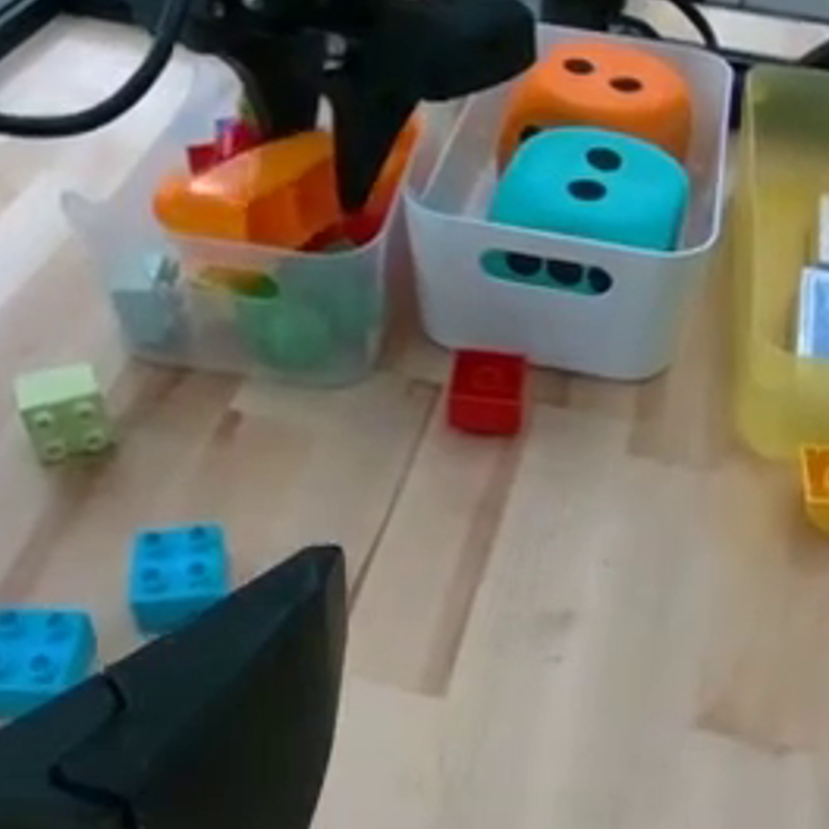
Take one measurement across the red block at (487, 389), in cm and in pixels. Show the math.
Real size ≈ 3.7 cm
Edges: (483, 435), (491, 353)
Size in the image = √((491 - 483)² + (435 - 353)²) = 82 px
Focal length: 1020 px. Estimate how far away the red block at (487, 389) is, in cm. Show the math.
Distance from the camera = focal length · real size / size in the image = 1020 · 3.7 / 82 = 46.0 cm
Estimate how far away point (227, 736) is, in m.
0.073
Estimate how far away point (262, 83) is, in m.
0.435
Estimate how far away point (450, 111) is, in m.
0.595
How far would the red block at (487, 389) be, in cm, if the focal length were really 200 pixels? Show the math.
Distance from the camera = focal length · real size / size in the image = 200 · 3.7 / 82 = 9.0 cm
